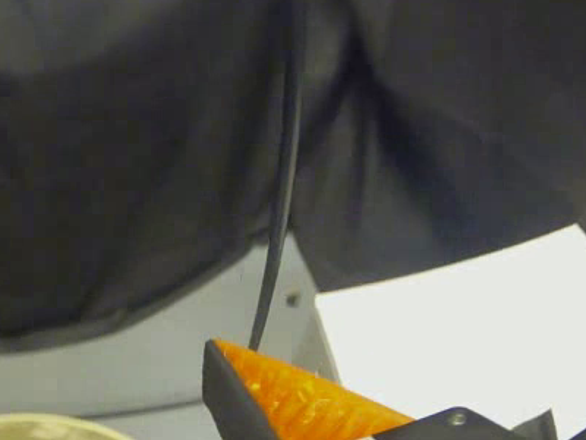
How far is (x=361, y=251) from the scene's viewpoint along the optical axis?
139.0 cm

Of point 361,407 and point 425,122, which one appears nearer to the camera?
point 361,407

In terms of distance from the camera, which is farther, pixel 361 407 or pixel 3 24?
pixel 3 24

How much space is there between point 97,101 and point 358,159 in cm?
74.8

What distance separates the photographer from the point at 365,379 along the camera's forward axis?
543mm

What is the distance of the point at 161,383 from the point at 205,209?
0.56 meters

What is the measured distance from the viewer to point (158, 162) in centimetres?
98.7

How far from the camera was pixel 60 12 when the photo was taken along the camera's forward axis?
0.69 m

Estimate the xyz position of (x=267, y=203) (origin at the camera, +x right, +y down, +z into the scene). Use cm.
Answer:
(-6.7, -5.0, 123.1)

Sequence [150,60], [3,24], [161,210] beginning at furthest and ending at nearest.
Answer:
[161,210]
[150,60]
[3,24]

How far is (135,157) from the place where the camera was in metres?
0.94

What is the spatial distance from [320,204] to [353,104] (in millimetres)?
340

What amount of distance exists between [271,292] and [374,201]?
0.69 meters

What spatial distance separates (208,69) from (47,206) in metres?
0.48

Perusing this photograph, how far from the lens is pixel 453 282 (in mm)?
657

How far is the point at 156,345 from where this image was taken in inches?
49.49

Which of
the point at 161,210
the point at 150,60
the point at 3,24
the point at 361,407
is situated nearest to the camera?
the point at 361,407

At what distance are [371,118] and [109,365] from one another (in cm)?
102.5

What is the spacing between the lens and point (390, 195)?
1.26 m

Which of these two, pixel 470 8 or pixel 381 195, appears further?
pixel 381 195

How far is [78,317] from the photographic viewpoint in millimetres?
1119

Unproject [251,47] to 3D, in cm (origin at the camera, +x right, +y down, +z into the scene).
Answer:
(-7.3, -41.8, 96.3)

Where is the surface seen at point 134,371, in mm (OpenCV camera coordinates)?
(-395, 488, 1195)
